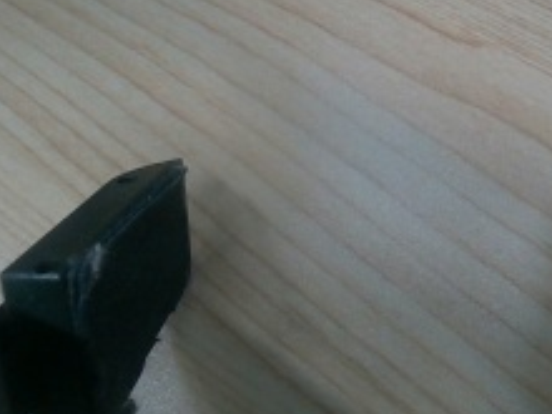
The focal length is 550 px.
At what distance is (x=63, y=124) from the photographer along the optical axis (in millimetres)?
166

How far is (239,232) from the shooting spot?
0.143 metres

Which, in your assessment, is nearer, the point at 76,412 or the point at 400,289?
the point at 76,412

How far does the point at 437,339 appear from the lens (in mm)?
124

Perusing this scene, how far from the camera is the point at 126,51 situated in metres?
0.173

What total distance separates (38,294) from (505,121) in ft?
0.398

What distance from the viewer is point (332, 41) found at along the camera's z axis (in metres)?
0.162

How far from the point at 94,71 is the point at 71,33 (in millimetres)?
19

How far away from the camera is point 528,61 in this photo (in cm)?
14.8

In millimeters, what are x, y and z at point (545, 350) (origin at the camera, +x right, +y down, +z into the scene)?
(61, 33, 119)

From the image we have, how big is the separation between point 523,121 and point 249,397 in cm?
10.0

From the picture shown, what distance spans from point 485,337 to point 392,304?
23 mm

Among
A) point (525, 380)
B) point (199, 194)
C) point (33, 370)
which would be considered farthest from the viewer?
point (199, 194)

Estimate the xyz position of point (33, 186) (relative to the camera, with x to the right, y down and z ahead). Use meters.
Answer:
(-0.066, -0.006, 0.159)

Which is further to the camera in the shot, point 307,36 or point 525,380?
point 307,36

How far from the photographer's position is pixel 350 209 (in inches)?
5.53

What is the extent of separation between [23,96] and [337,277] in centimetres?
11.0

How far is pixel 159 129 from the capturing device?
0.524ft

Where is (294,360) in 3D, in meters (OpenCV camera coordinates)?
(0.005, 0.035, 0.129)

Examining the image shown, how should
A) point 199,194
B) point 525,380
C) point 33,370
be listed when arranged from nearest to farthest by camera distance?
point 33,370, point 525,380, point 199,194

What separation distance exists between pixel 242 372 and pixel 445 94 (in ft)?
0.299

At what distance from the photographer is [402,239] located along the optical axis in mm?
135

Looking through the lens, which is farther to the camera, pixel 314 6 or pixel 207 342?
pixel 314 6
